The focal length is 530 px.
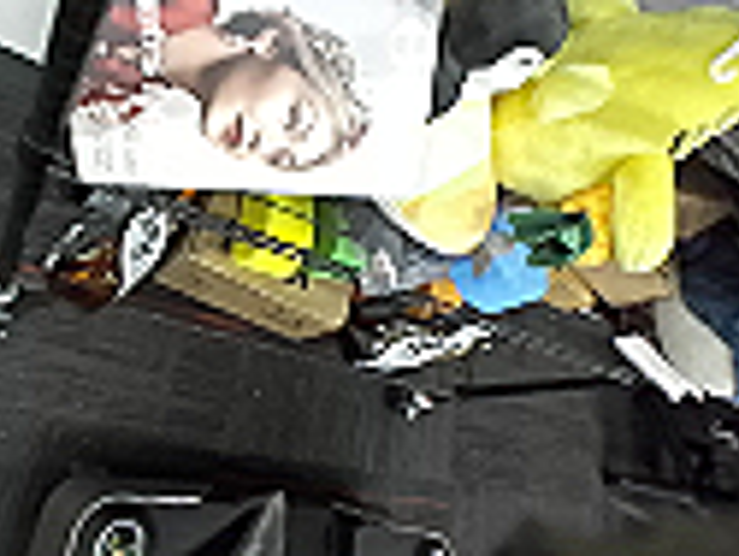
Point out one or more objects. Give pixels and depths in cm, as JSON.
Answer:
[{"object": "dark carpet floor", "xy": [156, 387], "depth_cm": 97.4}, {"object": "yellow plush", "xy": [611, 133], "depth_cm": 46.2}]

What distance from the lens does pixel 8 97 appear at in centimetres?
95.0

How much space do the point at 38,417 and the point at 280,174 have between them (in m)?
0.708

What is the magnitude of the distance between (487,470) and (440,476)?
0.589 ft

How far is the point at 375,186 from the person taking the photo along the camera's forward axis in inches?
17.13

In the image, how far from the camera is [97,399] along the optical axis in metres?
0.906

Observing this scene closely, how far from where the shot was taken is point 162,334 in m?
1.009

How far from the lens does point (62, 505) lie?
0.650 metres

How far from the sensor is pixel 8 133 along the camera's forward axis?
36.75 inches

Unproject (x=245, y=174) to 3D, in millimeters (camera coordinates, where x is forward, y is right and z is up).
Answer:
(418, -98, 82)

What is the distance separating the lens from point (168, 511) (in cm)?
67.3

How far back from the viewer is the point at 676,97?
433 mm

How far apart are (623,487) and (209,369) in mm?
1498

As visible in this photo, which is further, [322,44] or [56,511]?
[56,511]

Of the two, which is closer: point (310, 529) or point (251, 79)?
point (251, 79)

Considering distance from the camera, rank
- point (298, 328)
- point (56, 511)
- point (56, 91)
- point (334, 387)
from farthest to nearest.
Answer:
point (334, 387) > point (298, 328) > point (56, 511) > point (56, 91)

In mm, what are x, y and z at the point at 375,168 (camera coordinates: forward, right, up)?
(431, 5, 88)

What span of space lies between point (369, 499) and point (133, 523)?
26.46 inches
